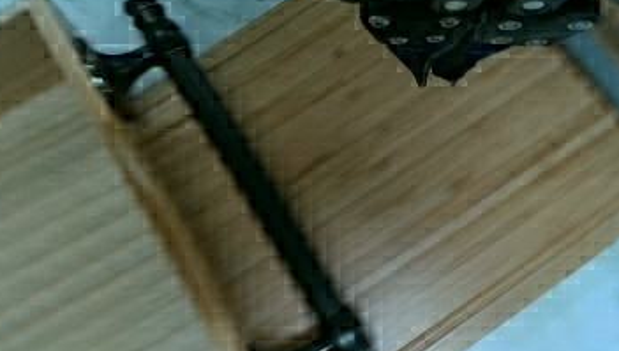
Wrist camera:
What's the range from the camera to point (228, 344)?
Roughly 0.291m.
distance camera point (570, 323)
Roughly 0.376m.
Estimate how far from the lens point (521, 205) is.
Roughly 0.394m.
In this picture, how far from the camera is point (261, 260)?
Roughly 0.395m.
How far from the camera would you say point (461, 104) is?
Roughly 0.416m.
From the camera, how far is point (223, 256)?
Roughly 0.397m.
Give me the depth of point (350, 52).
Roughly 0.434m.
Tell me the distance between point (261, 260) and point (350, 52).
Roughly 0.177m.
